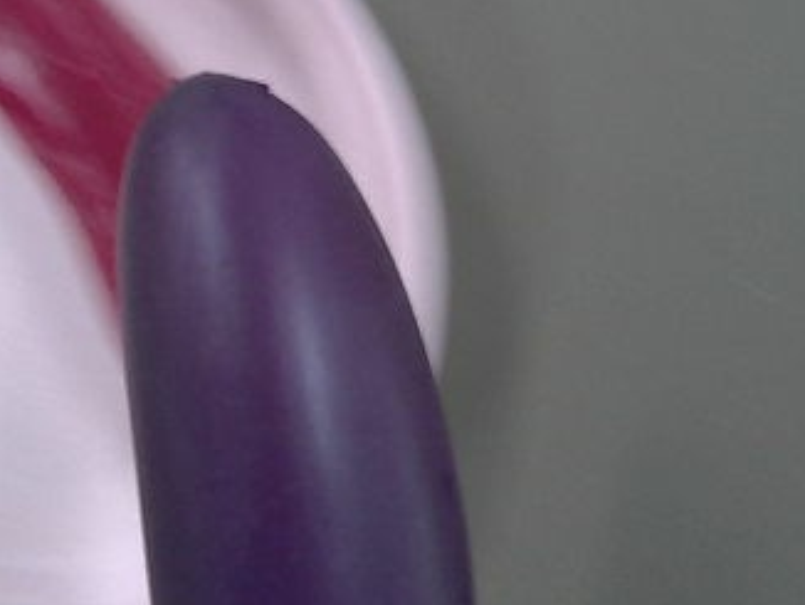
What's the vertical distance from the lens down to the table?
26.7 cm
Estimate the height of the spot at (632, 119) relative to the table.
0.0 cm
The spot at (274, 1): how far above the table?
1.6 cm
